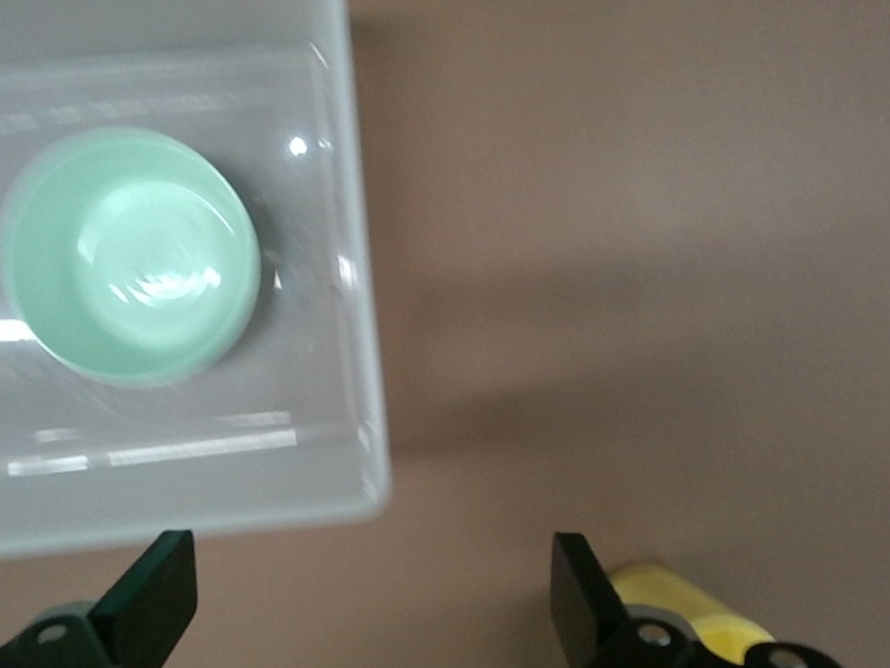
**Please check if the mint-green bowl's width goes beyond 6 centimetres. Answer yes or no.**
yes

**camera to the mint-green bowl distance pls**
It's 33.3 centimetres away.

